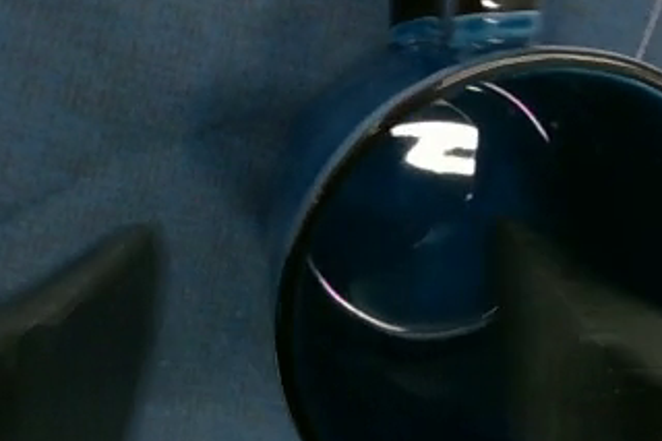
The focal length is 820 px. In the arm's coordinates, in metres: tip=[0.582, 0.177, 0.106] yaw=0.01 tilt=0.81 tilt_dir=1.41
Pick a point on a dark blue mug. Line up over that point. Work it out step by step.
Dark blue mug: pixel (596, 162)
Going straight down, the gripper lands at: (289, 183)
Gap right in the picture ~ 0.062 m
Gap up in the picture ~ 0.008 m
Picture right, in the arm's axes = (cos(yaw), sin(yaw)) = (cos(0.01), sin(0.01)) = (1.000, 0.010)
Picture up, in the arm's axes = (-sin(yaw), cos(yaw)) = (-0.010, 1.000)
Move = gap right * picture right + gap up * picture up = 0.062 * (1.000, 0.010) + 0.008 * (-0.010, 1.000) = (0.062, 0.009) m
New position = tip + move = (0.582, 0.177) + (0.062, 0.009) = (0.644, 0.186) m
Length of the move = sqrt(0.062**2 + 0.009**2) = 0.063 m
Lined up already (within 0.02 m)? 0.063 >= 0.02, so no
